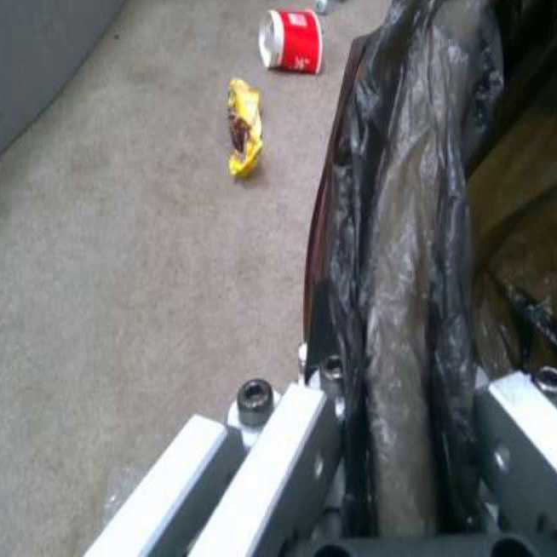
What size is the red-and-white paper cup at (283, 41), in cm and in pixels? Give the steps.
Physical span ≈ 14.1 cm
Edge pixels: (259, 41), (322, 41)
Span in pixels = 322 − 259 = 63 px
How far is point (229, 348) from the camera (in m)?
0.49
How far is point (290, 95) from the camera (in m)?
0.82
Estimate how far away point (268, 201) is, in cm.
64.5
